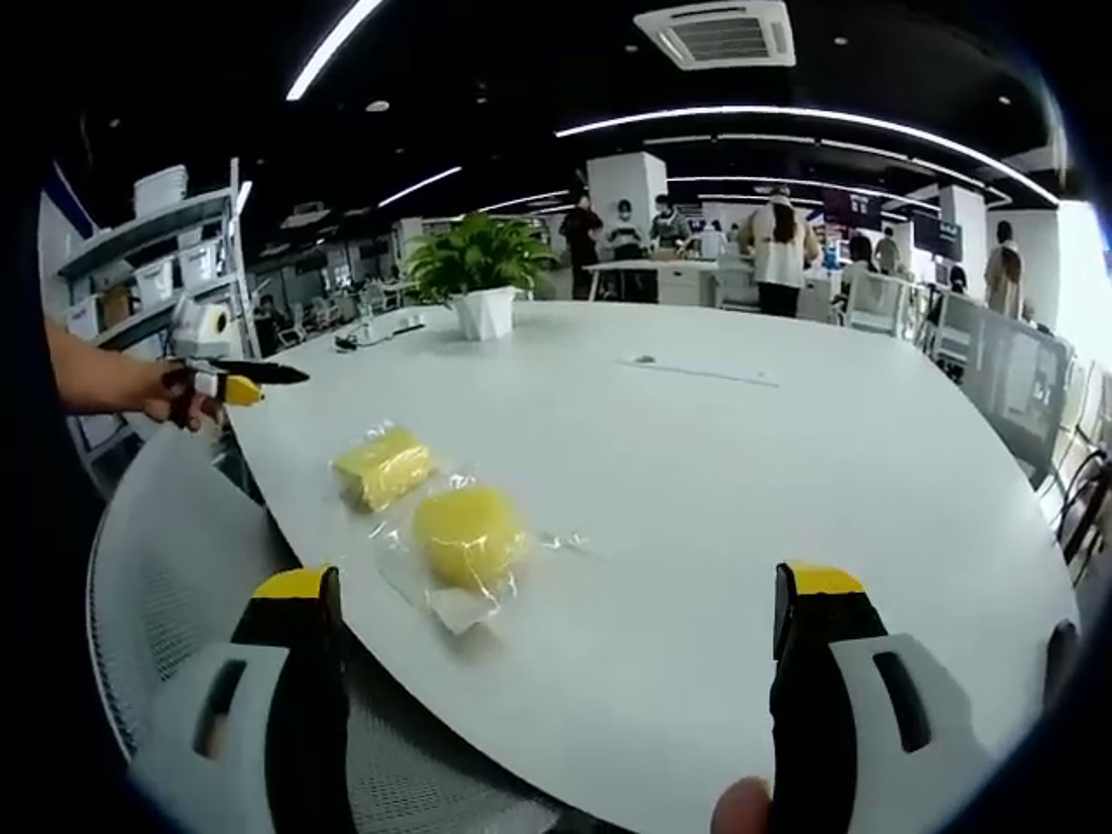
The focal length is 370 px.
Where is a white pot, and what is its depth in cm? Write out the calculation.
Location: (483, 311)
Edges: (459, 318), (511, 311)
Size in the image = sqrt((511 - 459)^2 + (318 - 311)^2) = 52 px
Real size: about 13.3 cm
Depth = focal length * real size / size in the image = 370 * 13.3 / 52 = 94.6 cm
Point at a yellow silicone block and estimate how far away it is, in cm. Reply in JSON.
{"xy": [469, 534], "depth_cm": 23.5}
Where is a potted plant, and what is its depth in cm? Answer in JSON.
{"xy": [473, 268], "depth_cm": 79.2}
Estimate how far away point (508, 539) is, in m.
0.234
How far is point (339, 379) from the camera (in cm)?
75.8
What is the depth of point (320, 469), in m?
0.398
